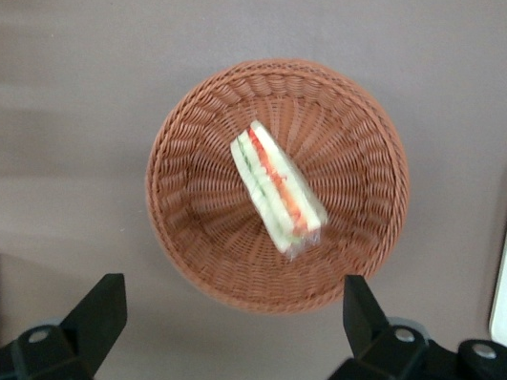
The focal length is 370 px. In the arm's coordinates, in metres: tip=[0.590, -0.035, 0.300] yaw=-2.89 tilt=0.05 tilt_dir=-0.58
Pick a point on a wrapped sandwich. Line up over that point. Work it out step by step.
Wrapped sandwich: pixel (279, 188)
Where the gripper would land: (258, 185)
Offset right in the image ≈ 0.021 m
Offset up in the image ≈ -0.001 m
Image right, in the arm's axes = (cos(yaw), sin(yaw)) = (cos(-2.89), sin(-2.89)) = (-0.969, -0.249)
Image up, in the arm's axes = (-sin(yaw), cos(yaw)) = (0.249, -0.969)
Move = offset right × image right + offset up × image up = 0.021 × (-0.969, -0.249) + (-0.001) × (0.249, -0.969) = (-0.021, -0.004) m
Goal = tip + move = (0.590, -0.035) + (-0.021, -0.004) = (0.569, -0.039) m
Length of the move = √((-0.021)² + (-0.004)²) = 0.021 m
Lined up to begin with (within 0.02 m)? 0.021 ≥ 0.02, so no
